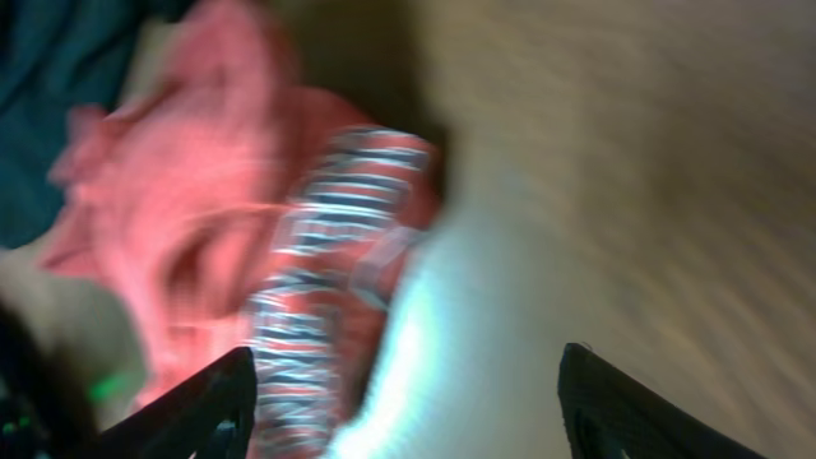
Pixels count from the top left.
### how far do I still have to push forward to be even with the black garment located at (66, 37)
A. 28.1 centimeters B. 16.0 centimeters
A

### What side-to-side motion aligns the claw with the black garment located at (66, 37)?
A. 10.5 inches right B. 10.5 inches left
B

